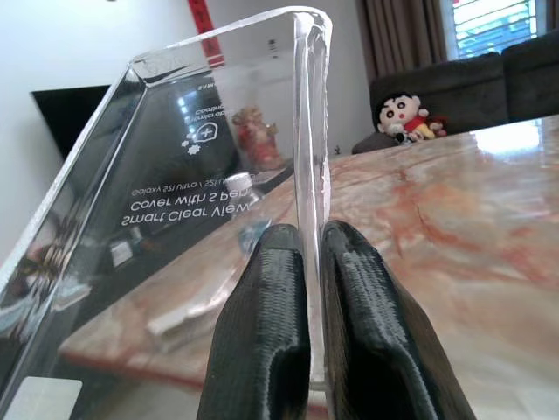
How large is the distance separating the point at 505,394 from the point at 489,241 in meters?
0.199

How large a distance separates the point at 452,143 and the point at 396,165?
158 millimetres

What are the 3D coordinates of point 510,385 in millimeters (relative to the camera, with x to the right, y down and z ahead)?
(137, 106, 212)

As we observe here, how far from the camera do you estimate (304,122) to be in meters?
0.113

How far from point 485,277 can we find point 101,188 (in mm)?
315

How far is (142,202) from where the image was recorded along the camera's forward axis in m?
0.145

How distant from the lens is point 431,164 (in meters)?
0.703

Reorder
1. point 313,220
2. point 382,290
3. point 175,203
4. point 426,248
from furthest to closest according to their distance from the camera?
point 426,248 → point 175,203 → point 313,220 → point 382,290

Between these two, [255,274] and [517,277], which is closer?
[255,274]

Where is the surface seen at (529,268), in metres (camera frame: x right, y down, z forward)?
(0.218, 0.052, 0.310)

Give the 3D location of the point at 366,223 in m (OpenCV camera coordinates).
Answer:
(0.121, 0.020, 0.511)

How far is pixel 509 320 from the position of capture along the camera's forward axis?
0.260 m

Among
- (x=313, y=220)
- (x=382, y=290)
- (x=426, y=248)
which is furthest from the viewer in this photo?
(x=426, y=248)

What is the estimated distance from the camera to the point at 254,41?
0.482ft

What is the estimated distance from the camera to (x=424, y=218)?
471 mm

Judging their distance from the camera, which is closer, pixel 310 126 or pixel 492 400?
pixel 310 126

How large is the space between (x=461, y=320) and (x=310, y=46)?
245mm

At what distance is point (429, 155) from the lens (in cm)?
76.7

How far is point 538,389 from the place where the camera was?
205 mm

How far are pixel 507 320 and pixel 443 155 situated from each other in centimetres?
53.8

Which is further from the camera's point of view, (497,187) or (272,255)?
(497,187)

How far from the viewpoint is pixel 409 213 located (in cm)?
49.7

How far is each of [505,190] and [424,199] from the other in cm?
10.4
